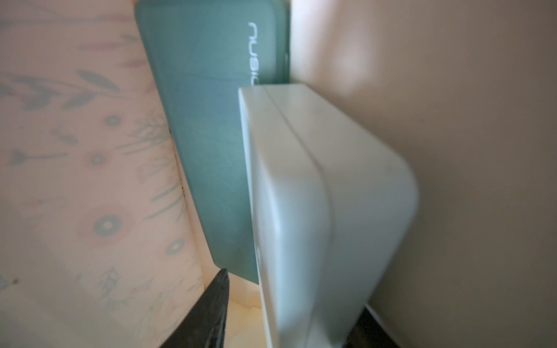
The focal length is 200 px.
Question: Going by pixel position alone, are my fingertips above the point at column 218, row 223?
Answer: no

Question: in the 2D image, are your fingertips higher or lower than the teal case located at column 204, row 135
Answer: lower

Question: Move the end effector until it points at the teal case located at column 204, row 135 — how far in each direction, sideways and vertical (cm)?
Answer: left by 3.7 cm / up by 5.8 cm

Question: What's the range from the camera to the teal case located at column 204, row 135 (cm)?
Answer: 10.1 cm

